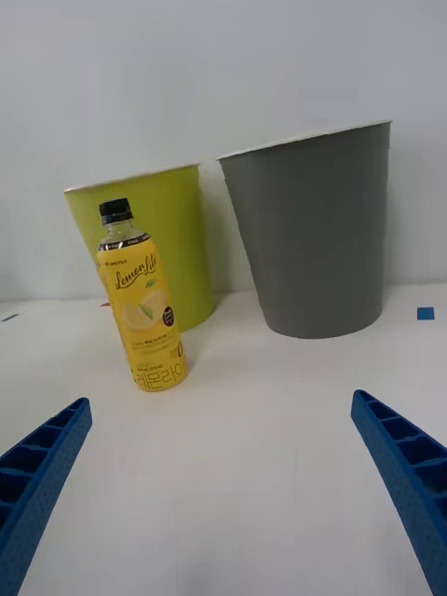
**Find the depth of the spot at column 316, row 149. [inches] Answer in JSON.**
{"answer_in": 14.0}

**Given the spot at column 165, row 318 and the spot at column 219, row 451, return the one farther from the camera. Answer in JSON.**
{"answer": "spot at column 165, row 318"}

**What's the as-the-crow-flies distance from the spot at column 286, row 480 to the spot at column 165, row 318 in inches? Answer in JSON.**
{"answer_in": 7.8}

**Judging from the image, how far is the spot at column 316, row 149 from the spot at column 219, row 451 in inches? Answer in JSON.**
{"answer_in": 11.5}

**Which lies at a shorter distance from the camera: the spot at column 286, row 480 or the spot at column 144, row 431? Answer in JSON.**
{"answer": "spot at column 286, row 480"}

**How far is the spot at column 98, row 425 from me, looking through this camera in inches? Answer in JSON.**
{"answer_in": 14.6}

